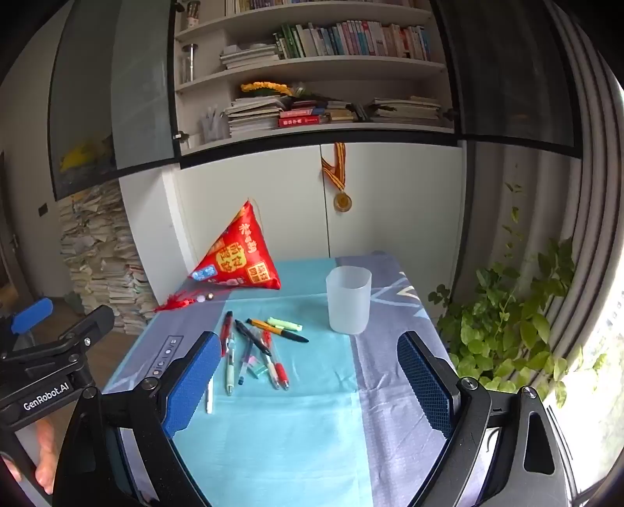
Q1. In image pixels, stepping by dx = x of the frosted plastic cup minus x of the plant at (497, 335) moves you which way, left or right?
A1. left

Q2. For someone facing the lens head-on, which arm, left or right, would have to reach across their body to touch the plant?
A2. right

